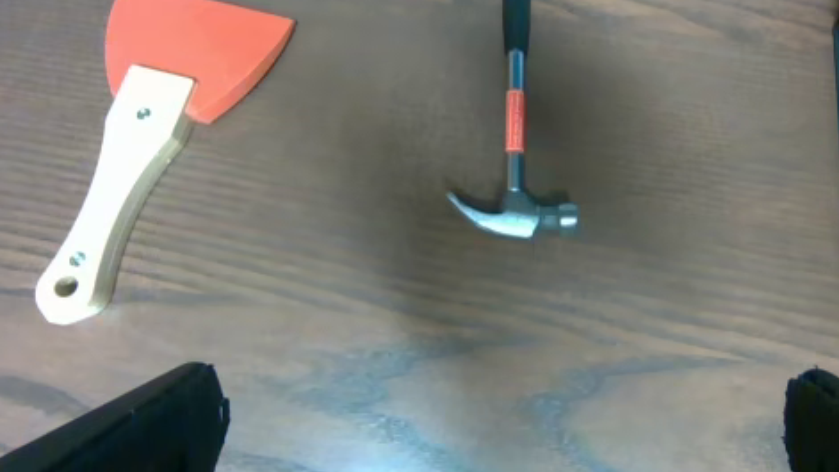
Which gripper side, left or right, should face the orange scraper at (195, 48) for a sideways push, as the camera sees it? left
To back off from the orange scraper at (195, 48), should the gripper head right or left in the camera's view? right
